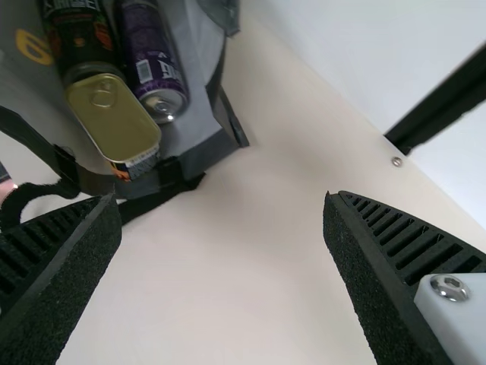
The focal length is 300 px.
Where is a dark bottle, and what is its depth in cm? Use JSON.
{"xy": [80, 38], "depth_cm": 29.0}
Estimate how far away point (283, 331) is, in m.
0.275
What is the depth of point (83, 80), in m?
0.287
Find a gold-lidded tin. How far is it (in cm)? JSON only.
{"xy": [114, 122], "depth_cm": 27.7}
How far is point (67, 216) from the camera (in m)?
0.096
